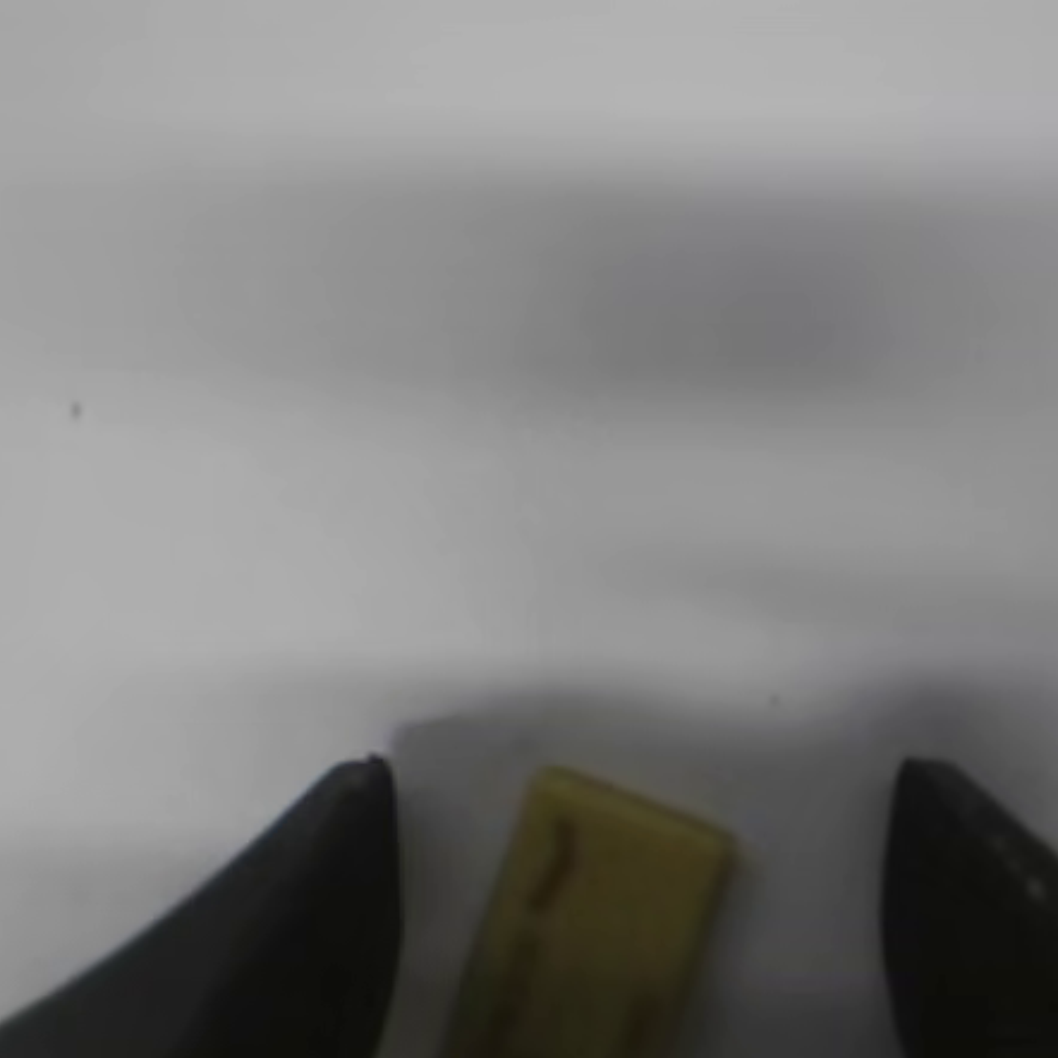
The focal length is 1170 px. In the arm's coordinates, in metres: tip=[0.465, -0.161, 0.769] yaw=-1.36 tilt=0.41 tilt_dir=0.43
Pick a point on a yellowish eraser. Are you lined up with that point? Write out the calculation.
Yellowish eraser: at (585, 977)
Spot straight below the gripper: (636, 838)
Offset right in the picture ≈ -0.005 m
Offset up in the picture ≈ -0.013 m
Picture right, in the arm's axes = (cos(yaw), sin(yaw)) = (cos(-1.36), sin(-1.36)) = (0.209, -0.978)
Picture up, in the arm's axes = (-sin(yaw), cos(yaw)) = (0.978, 0.209)
Move = offset right * picture right + offset up * picture up = -0.005 * (0.209, -0.978) + (-0.013) * (0.978, 0.209) = (-0.014, 0.002) m
New position = tip + move = (0.465, -0.161) + (-0.014, 0.002) = (0.451, -0.159) m
Distance to move = sqrt((-0.014)^2 + 0.002^2) = 0.014 m
Lined up (within 0.02 m)? 0.014 < 0.02, so yes
